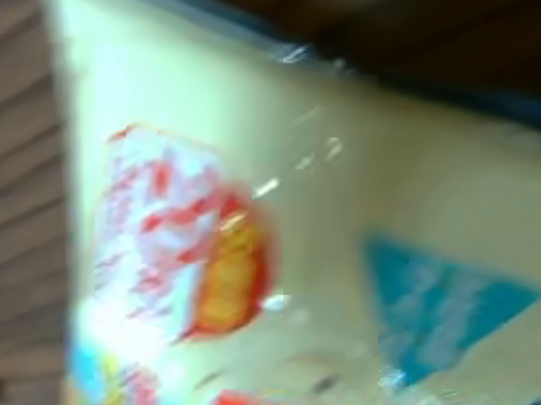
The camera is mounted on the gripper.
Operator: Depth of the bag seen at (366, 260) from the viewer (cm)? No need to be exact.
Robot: About 12 centimeters.
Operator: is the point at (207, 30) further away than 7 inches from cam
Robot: Nope.
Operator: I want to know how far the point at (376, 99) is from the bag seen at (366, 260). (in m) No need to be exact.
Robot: About 0.03 meters.
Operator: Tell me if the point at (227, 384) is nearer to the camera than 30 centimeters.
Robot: Yep.
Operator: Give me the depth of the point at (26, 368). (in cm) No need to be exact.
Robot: About 20 centimeters.
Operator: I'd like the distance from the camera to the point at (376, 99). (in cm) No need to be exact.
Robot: About 11 centimeters.
